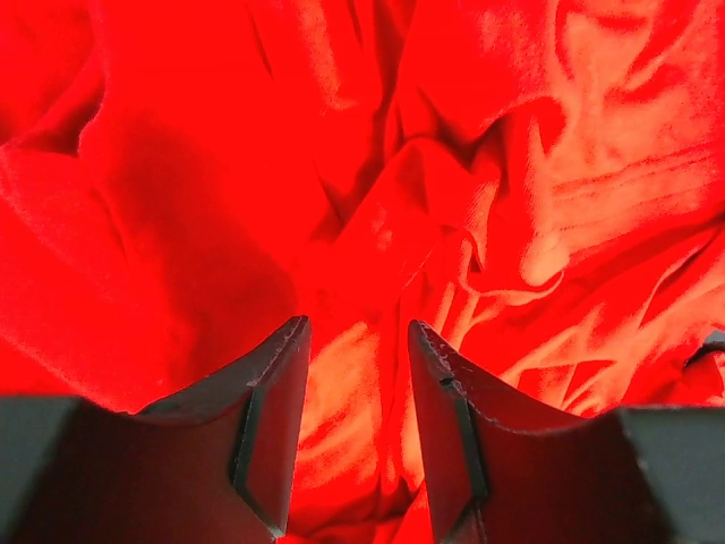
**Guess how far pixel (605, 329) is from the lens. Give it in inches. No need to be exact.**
8 in

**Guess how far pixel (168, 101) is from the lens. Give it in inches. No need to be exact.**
5 in

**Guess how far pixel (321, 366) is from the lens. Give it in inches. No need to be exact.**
7 in

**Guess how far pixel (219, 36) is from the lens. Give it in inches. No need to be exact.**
5 in

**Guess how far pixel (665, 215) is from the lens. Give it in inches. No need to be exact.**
8 in

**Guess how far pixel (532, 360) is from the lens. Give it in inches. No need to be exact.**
8 in

